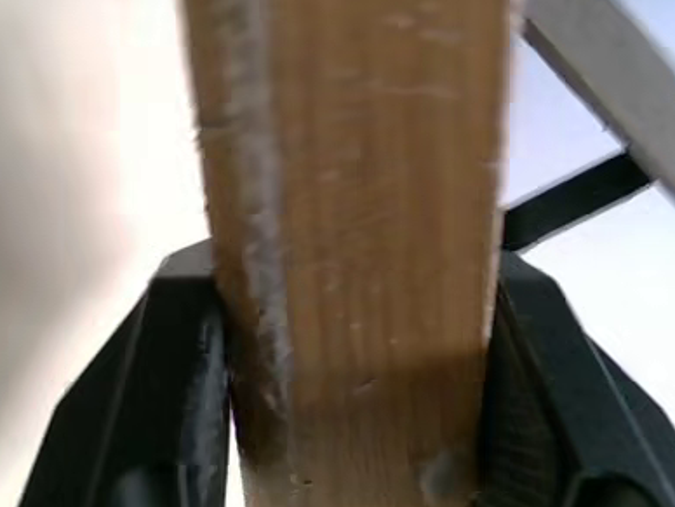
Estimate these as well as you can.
measured depth of pixel <345, 344>:
6.6 cm.
distance from pixel <345, 344> to pixel <258, 448>:
1.8 cm.
pixel <240, 446> camera depth:
8.0 cm.
pixel <481, 129> depth from viewpoint:
6.4 cm.
measured depth of pixel <258, 448>:
7.5 cm.
real distance pixel <340, 155> to pixel <240, 446>:
3.8 cm.
